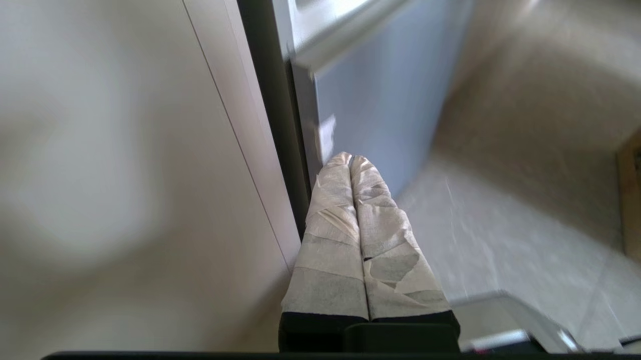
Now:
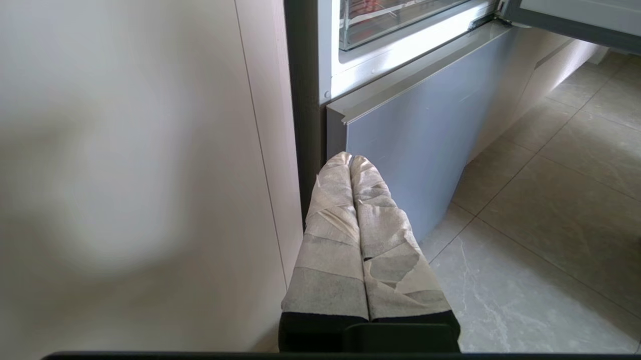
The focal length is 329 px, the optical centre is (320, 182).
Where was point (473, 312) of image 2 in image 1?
[462, 243]
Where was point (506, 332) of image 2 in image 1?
[492, 257]
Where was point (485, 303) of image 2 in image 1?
[471, 233]
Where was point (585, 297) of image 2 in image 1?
[563, 215]
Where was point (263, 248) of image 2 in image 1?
[249, 214]
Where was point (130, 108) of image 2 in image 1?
[68, 93]
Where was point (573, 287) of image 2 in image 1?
[552, 207]
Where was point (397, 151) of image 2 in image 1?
[372, 98]
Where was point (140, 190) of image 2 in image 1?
[104, 178]
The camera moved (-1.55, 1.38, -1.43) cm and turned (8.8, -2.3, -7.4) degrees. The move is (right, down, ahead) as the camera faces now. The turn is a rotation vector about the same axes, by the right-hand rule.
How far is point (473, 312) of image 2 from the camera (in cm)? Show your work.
Match in image 1: (462, 243)
Lens distortion: small
Without the rotation = (462, 243) rotated by (-8.8, 2.3, 7.4) degrees = (472, 319)
Shift in y = 319 - 312 = 7 px, too small to triangulate
Depth by eye ≈ 108.9 cm
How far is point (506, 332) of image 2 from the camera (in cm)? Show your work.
Match in image 1: (492, 257)
Lens distortion: small
Without the rotation = (492, 257) rotated by (-8.8, 2.3, 7.4) degrees = (504, 340)
Shift in y = 340 - 332 = 8 px, too small to triangulate
Depth by eye ≈ 104.4 cm
